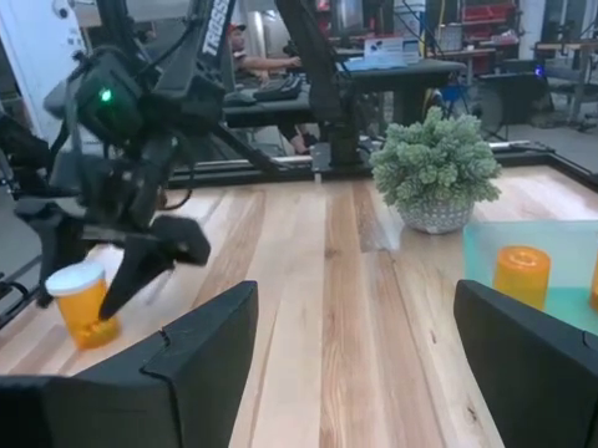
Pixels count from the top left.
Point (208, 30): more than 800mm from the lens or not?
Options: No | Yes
No

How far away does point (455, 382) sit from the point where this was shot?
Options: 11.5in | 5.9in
11.5in

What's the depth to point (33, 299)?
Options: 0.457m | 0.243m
0.457m

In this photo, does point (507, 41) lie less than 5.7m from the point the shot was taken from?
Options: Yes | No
Yes

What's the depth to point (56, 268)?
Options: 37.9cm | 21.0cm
37.9cm

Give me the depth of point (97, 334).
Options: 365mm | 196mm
365mm

